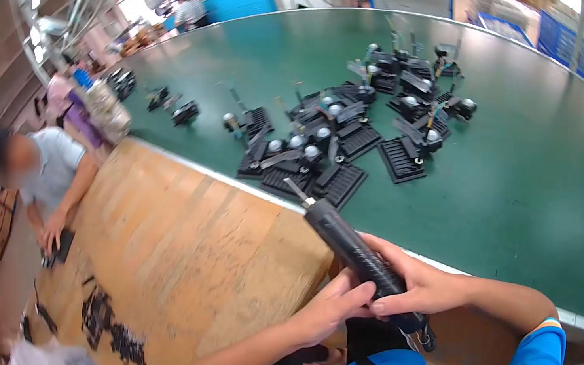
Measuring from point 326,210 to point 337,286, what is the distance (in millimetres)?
85

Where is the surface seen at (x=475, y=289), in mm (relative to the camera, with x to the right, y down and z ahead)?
(201, 114, 189)

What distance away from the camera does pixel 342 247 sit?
0.244 meters

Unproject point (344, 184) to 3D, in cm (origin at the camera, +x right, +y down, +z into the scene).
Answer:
(10.0, 0.4, 45.3)

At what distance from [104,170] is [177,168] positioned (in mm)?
460

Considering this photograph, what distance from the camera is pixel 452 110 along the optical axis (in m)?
0.512

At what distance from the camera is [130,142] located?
0.822 meters

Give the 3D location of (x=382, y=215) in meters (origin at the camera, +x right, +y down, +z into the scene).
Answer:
(0.160, 0.057, 0.407)

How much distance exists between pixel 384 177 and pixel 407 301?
300mm

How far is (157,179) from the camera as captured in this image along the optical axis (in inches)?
23.81

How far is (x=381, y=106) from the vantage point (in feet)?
1.890

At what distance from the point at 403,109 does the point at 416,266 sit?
0.420 meters

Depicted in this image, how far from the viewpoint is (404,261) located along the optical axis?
0.225 metres

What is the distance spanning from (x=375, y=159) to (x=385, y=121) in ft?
0.408

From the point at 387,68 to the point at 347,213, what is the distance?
0.492 m

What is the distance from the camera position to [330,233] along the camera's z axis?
24.6cm

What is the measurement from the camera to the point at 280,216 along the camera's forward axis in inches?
16.96

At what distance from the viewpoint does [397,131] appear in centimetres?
51.3
